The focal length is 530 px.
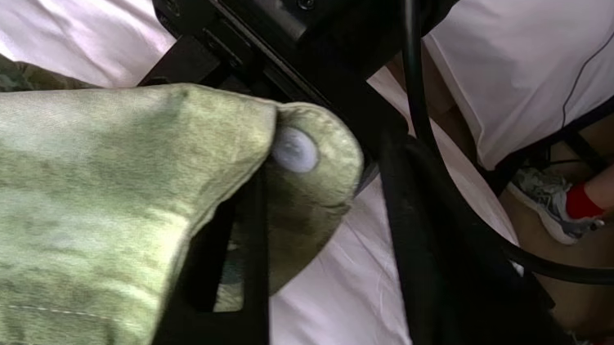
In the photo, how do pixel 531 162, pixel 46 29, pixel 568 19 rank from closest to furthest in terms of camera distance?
pixel 46 29, pixel 568 19, pixel 531 162

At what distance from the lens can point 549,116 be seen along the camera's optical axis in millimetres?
1078

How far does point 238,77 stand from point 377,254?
1.105 ft

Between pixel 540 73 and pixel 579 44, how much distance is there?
0.078 metres

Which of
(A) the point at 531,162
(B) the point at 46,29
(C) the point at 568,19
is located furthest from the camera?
(A) the point at 531,162

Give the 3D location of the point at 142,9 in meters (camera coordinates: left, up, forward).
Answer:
(0.159, 0.157, 0.500)

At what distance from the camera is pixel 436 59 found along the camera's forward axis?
113.4 centimetres

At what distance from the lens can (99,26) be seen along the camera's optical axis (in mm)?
474

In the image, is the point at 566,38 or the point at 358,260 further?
the point at 566,38

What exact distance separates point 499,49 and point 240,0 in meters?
0.959

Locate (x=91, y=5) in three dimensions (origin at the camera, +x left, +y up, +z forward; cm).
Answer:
(20.1, 15.5, 47.8)

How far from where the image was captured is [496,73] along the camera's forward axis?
105.1cm

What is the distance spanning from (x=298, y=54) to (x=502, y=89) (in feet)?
3.216

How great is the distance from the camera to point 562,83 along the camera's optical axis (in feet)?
3.340

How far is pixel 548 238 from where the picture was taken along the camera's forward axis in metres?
1.453

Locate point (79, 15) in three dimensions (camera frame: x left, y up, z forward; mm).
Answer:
(208, 143, 469)

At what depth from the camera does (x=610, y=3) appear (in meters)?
0.953

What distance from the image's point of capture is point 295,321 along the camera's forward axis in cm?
43.1

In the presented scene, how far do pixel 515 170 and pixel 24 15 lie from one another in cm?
127.2

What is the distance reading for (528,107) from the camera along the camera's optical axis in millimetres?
1052

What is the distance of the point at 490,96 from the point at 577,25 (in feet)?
0.643

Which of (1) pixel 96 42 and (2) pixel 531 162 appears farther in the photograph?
(2) pixel 531 162
